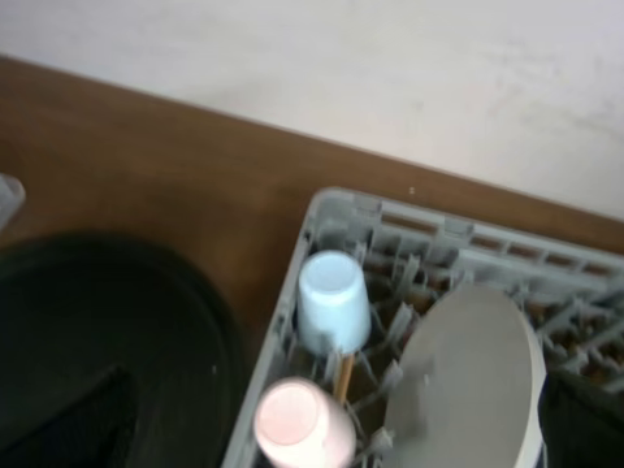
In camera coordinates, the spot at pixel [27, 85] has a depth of 66 cm.
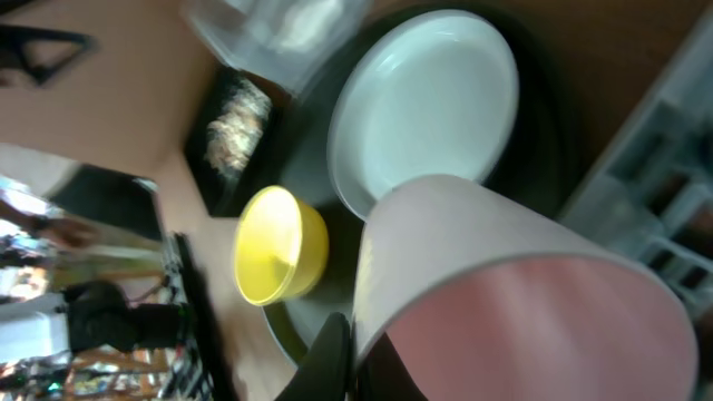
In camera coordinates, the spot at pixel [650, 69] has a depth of 21 cm.
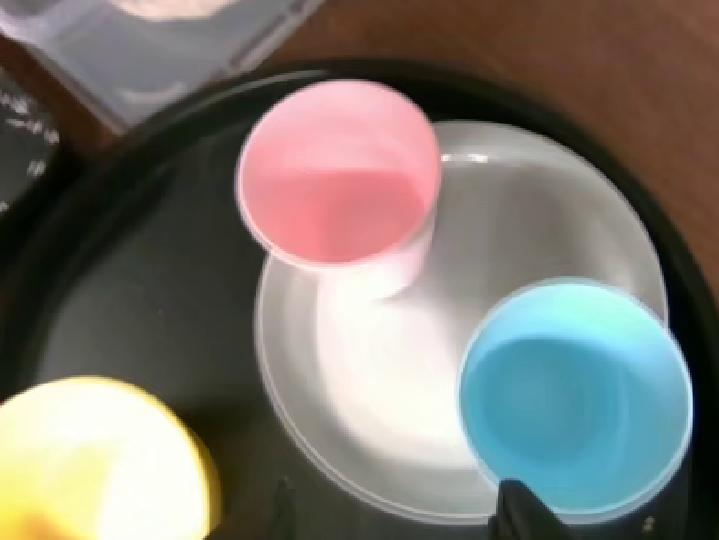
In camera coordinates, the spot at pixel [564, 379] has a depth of 27 cm.
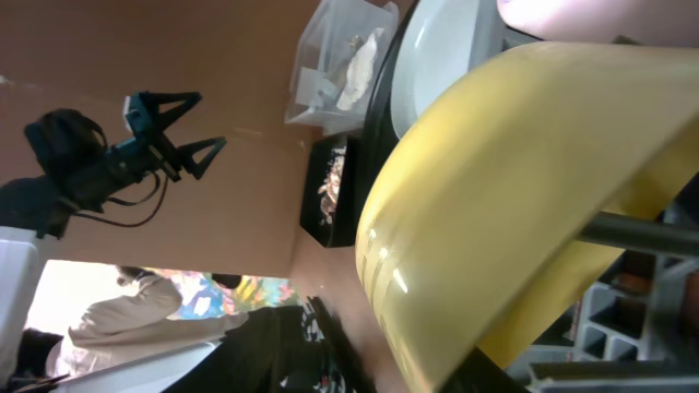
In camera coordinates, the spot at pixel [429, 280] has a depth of 8 cm.
